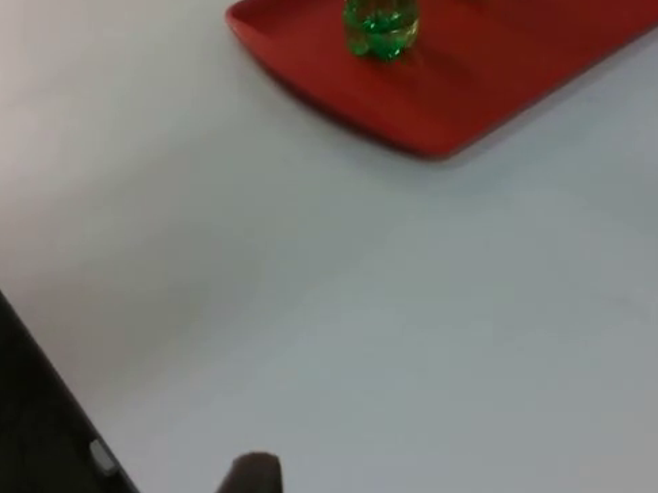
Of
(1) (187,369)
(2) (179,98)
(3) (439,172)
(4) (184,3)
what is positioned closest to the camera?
(1) (187,369)

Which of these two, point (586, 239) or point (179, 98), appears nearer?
point (586, 239)

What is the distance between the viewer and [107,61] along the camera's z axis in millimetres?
695

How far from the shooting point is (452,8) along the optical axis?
734mm

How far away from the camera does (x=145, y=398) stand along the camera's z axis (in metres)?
0.467

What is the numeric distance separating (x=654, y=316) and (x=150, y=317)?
0.305 m

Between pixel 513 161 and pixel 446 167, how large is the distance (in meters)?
0.049

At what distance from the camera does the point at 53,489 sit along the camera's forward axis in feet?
4.133

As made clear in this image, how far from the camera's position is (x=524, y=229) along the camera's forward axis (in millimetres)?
553

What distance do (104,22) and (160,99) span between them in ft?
0.424

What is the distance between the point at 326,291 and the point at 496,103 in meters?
0.226

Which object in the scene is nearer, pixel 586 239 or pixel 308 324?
pixel 308 324

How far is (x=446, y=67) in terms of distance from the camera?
67.5 centimetres

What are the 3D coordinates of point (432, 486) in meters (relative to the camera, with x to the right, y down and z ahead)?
(0.054, 0.125, 0.425)

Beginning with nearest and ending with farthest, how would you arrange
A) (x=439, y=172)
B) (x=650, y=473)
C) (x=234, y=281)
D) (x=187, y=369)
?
(x=650, y=473) < (x=187, y=369) < (x=234, y=281) < (x=439, y=172)

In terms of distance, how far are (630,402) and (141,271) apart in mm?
306

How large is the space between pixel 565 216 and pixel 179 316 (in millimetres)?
264

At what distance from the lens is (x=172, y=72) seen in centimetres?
68.4

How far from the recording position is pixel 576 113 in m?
0.636

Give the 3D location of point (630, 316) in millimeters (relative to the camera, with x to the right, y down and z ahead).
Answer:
(181, 42, 500)

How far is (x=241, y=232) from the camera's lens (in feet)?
1.826

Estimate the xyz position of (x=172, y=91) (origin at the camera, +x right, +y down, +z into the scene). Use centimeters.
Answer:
(-12.5, -12.4, 66.7)

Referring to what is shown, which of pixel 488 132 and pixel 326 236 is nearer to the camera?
pixel 326 236
